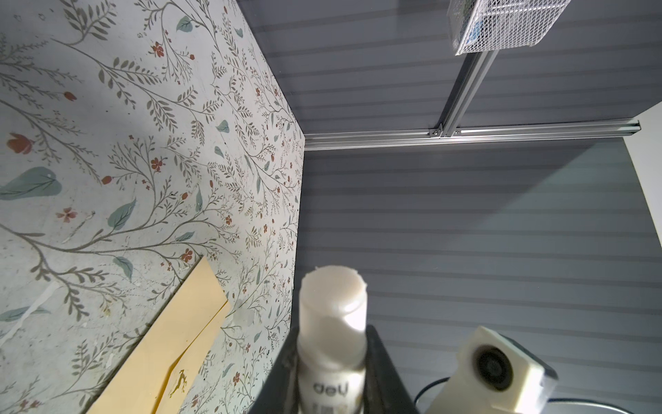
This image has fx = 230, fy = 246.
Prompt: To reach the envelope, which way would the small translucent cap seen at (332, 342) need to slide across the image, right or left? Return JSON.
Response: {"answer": "left"}

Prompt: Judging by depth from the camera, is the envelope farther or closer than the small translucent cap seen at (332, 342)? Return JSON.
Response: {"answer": "farther"}

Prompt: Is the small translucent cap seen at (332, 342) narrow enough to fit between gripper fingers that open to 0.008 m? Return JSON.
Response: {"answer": false}

